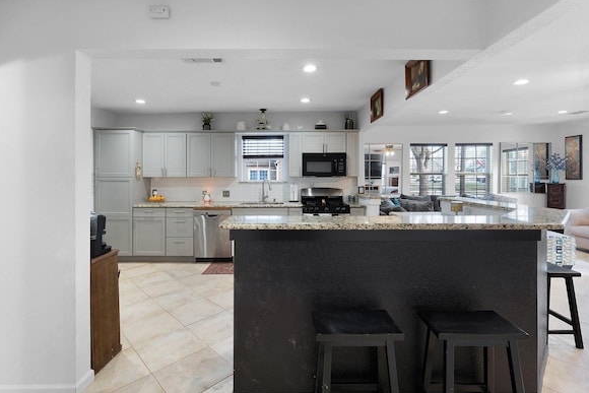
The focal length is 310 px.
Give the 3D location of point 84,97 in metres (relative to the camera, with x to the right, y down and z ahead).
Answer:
(-1.35, -0.64, 2.00)

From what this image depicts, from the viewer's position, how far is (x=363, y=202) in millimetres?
5087

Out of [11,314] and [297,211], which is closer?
[11,314]

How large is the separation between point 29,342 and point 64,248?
0.62 metres

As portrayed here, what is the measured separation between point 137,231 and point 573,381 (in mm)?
5246

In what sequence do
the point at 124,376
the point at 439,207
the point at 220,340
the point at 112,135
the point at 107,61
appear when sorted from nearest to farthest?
the point at 124,376 → the point at 220,340 → the point at 107,61 → the point at 112,135 → the point at 439,207

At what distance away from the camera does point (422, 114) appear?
5269 mm

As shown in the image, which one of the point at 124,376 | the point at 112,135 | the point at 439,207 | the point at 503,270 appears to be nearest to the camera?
the point at 503,270

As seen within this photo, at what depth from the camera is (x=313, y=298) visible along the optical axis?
1822mm

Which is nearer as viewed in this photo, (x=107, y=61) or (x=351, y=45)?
(x=351, y=45)

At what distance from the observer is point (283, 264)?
181 centimetres

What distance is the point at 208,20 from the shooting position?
6.28ft

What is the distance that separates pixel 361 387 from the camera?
1758 millimetres

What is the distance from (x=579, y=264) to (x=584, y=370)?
131 inches

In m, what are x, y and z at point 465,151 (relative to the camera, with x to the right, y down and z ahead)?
(3.78, -0.99, 6.76)

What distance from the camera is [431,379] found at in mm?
1768

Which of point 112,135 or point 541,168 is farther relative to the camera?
point 541,168

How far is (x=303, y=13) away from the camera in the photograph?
75.7 inches

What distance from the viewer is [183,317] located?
3.04 m

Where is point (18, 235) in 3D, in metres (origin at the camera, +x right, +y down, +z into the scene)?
(-1.69, 0.23, 1.93)

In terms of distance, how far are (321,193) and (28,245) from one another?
4030 millimetres

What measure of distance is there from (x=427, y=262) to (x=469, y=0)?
1.66m

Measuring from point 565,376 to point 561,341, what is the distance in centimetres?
56
